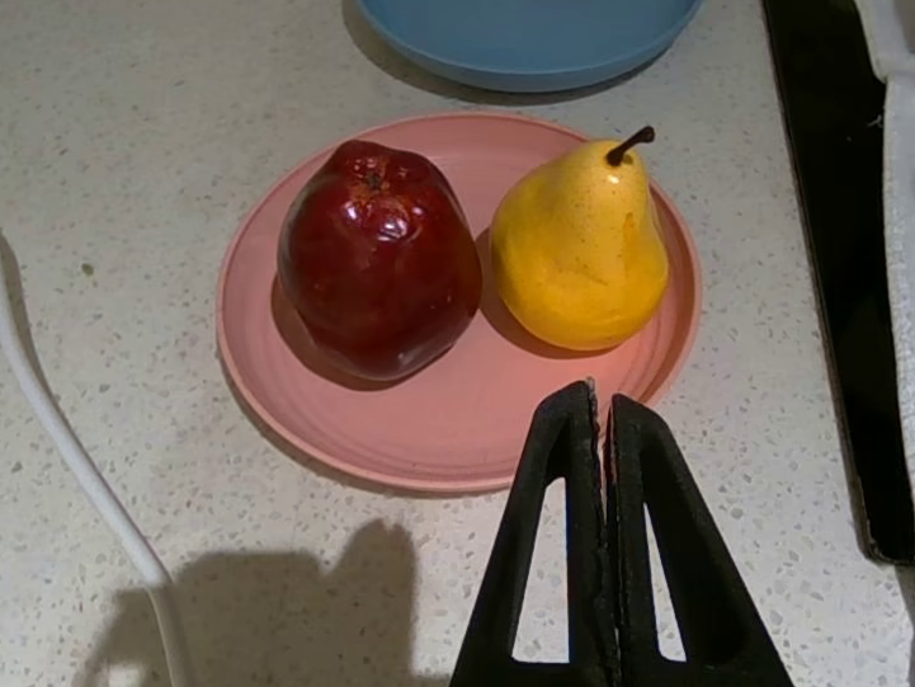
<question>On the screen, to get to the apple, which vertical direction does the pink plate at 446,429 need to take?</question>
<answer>up</answer>
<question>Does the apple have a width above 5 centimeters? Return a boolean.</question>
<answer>true</answer>
